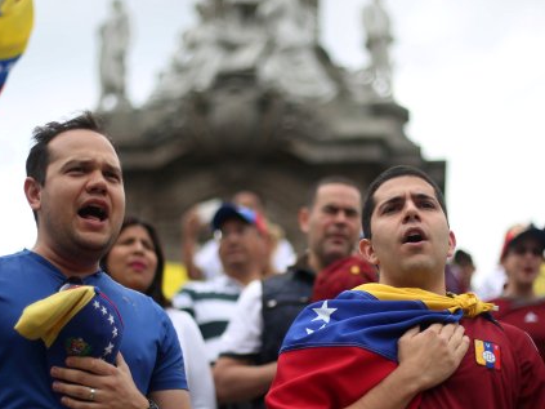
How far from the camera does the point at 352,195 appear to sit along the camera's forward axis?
215 inches

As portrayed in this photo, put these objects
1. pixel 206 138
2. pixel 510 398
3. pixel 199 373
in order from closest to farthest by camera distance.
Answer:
pixel 510 398 < pixel 199 373 < pixel 206 138

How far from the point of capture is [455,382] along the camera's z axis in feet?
9.86

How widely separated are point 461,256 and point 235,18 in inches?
503

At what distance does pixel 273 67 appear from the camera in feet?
65.8

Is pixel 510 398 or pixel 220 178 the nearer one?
pixel 510 398

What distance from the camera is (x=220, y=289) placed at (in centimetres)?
660

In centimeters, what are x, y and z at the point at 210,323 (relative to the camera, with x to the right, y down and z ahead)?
(-38, 73, 629)

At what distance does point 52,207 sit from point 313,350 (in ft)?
3.15

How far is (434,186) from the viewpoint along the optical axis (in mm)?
3586

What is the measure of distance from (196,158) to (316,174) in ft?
7.08

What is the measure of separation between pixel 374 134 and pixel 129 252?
1305cm

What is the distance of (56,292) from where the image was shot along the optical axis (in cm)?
311

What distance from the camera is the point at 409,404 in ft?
9.71

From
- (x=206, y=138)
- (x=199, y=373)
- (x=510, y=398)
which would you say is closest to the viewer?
(x=510, y=398)

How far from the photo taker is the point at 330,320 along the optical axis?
318 centimetres

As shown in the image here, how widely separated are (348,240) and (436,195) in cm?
186

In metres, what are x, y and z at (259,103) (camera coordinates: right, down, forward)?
(-0.22, -1.75, 17.91)

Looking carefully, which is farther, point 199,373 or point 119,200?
point 199,373

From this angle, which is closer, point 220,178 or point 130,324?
point 130,324

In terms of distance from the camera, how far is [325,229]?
5363 mm

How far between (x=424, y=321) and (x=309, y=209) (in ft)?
8.36

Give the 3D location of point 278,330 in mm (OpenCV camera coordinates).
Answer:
(32, 617, 5003)
